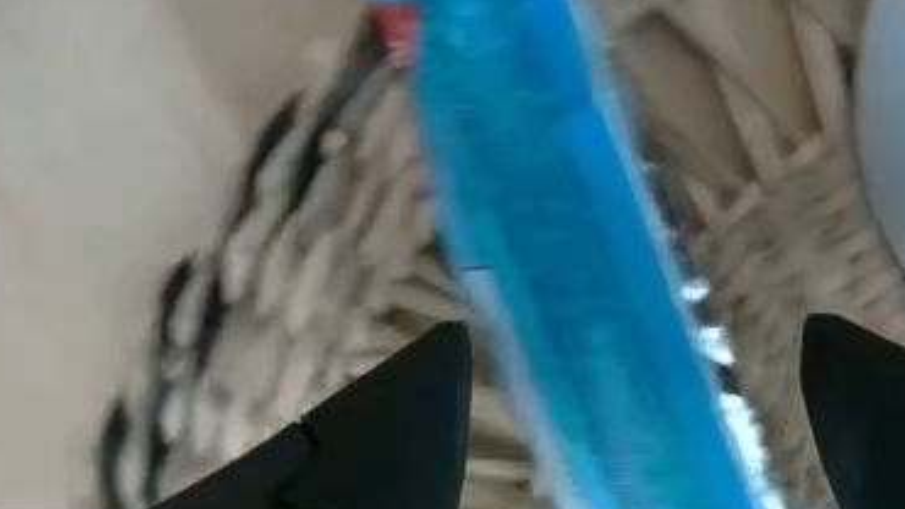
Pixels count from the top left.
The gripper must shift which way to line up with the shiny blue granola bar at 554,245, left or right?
Left
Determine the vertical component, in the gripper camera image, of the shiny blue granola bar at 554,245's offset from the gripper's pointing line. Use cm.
1.8 centimetres up
